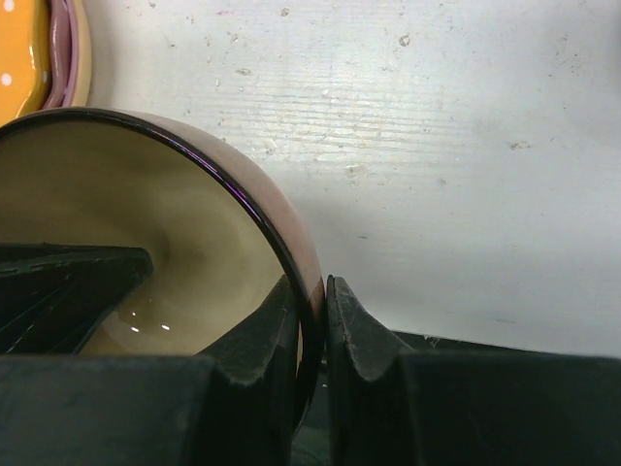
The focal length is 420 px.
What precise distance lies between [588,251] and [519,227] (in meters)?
0.04

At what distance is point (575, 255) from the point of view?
231mm

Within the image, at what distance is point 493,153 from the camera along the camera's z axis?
238mm

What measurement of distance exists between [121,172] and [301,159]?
0.13 m

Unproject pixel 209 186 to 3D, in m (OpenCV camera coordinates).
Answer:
(-0.039, -0.018, 0.164)

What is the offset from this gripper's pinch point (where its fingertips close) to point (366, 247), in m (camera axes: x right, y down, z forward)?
(0.034, -0.009, 0.112)

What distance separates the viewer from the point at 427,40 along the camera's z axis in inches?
9.57

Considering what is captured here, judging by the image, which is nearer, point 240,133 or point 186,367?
point 186,367

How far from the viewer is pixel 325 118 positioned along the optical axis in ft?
0.86

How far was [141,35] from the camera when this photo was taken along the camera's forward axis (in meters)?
0.29

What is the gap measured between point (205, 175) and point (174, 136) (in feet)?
0.17

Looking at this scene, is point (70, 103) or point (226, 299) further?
point (70, 103)

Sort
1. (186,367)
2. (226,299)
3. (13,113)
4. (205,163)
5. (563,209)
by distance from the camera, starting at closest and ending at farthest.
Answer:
(186,367)
(205,163)
(226,299)
(563,209)
(13,113)

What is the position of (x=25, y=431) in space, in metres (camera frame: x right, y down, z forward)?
(-0.021, 0.014, 0.030)

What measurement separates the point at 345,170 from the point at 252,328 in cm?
18.1

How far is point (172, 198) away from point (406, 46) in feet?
0.55

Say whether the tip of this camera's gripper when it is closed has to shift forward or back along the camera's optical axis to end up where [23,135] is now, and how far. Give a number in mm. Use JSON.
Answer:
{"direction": "back", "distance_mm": 28}

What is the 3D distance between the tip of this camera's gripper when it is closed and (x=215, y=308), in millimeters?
55

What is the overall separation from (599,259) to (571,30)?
0.13 m

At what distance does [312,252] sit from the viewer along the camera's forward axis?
0.426 feet

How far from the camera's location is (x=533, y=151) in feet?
0.76

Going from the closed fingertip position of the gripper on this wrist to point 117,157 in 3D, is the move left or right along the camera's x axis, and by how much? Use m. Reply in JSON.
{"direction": "left", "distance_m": 0.067}

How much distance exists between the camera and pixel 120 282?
0.16m

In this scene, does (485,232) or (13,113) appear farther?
(13,113)

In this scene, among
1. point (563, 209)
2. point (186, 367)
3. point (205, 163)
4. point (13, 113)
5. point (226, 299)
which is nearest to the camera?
point (186, 367)

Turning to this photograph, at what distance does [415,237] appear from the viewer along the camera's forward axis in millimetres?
254

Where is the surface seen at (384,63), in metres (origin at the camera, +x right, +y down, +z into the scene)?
(0.045, -0.101, 0.250)
